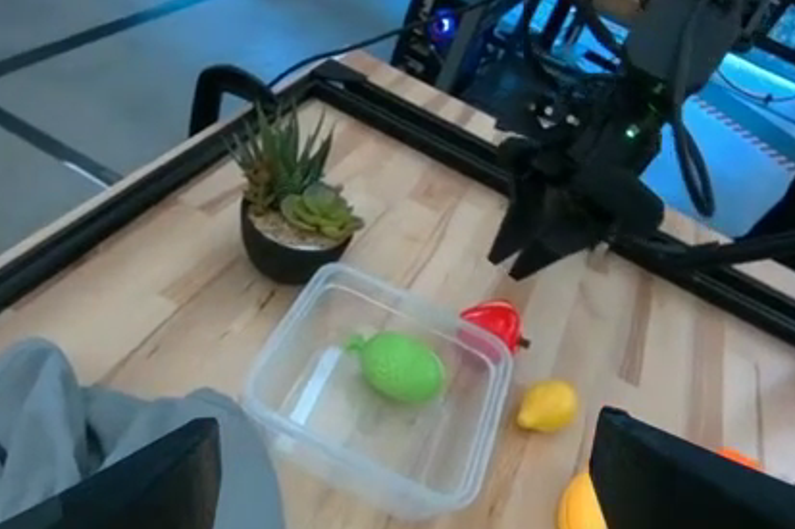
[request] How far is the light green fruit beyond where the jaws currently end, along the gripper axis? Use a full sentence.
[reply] Along the tool axis, the light green fruit sits beyond the tool tip by 35.3 centimeters.
